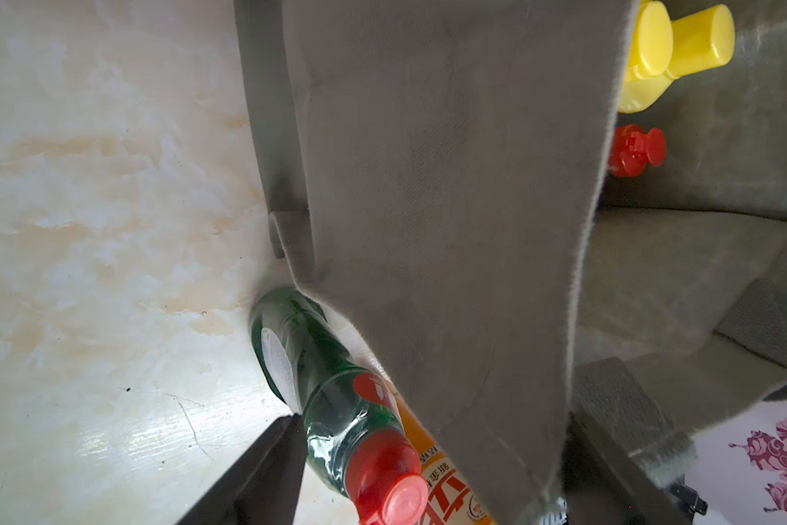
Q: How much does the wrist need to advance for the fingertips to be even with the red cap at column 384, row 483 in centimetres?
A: 2.3 cm
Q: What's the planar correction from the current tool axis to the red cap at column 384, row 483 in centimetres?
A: 1.6 cm to the left / 5.7 cm down
